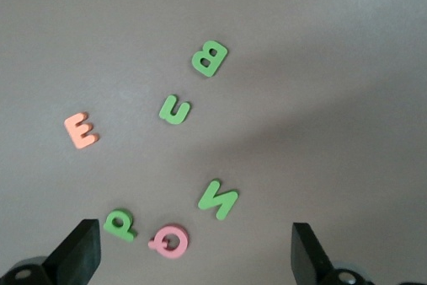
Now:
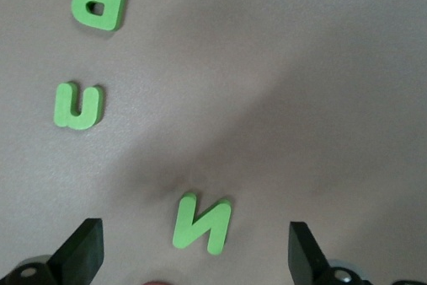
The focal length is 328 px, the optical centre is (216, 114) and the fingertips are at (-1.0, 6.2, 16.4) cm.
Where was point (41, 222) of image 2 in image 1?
[126, 167]
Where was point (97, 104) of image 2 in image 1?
[186, 112]
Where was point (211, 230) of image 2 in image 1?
[222, 204]
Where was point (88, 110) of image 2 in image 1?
[180, 114]
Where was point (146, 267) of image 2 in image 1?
[175, 214]
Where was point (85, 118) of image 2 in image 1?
[176, 118]
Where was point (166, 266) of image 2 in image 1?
[187, 216]
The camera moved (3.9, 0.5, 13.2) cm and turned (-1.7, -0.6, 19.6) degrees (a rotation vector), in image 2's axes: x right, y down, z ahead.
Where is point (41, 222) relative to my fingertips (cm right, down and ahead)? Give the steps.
Match in image 1: (126, 167)
Lens distortion: small
Without the rotation = (126, 167) rotated by (1.7, 0.6, -19.6) degrees = (151, 183)
Disparity in x = 151 - 41 = 110 px
Pixels from centre = 151 - 216 = -65 px
Depth = (focal length * move right - pixels from centre * move ahead) / disparity = (328 * 3.9 - (-65) * 13.2) / 110 = (1279.2 - (-858)) / 110 = 2137.2 / 110 = 19.4 cm
Right of the camera = (x - centre x) * depth / focal length = (41 - 216) * 19.4 / 328 = -10.4 cm
Down from the camera = (y - centre y) * depth / focal length = (222 - 114) * 19.4 / 328 = 6.4 cm
Offset = (right, down, depth) - fingertips = (-10.4, 6.4, 19.4) - (-1.0, 6.2, 16.4) = (-9.4, 0.2, 3.0) cm
If I closed now, would that point be between the fingertips? no
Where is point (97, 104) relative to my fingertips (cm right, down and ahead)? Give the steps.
Match in image 1: (186, 112)
Lens distortion: small
Without the rotation = (186, 112) rotated by (1.7, 0.6, -19.6) degrees = (189, 112)
Disparity in x = 189 - 97 = 92 px
Pixels from centre = 189 - 216 = -27 px
Depth = (focal length * move right - pixels from centre * move ahead) / disparity = (328 * 3.9 - (-27) * 13.2) / 92 = (1279.2 - (-356.4)) / 92 = 1635.6 / 92 = 17.8 cm
Right of the camera = (x - centre x) * depth / focal length = (97 - 216) * 17.8 / 328 = -6.5 cm
Down from the camera = (y - centre y) * depth / focal length = (104 - 114) * 17.8 / 328 = -0.5 cm
Offset = (right, down, depth) - fingertips = (-6.5, -0.5, 17.8) - (-1.0, 6.2, 16.4) = (-5.5, -6.7, 1.4) cm
If I closed now, would that point be between the fingertips? no
